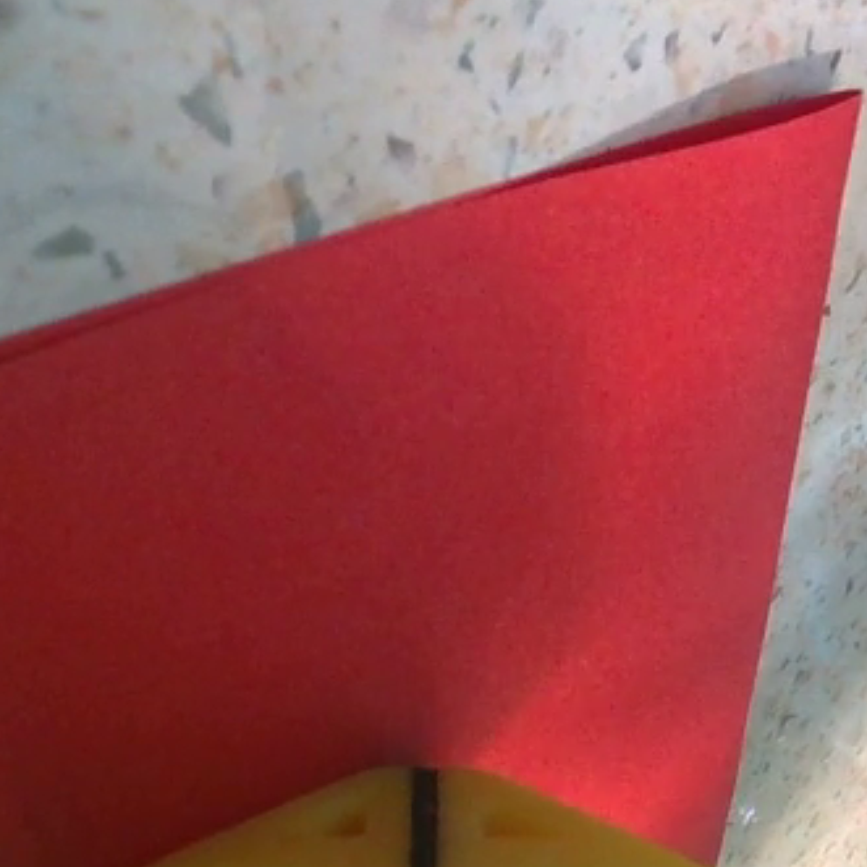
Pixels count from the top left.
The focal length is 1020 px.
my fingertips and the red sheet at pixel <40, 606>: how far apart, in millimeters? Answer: 49 mm.
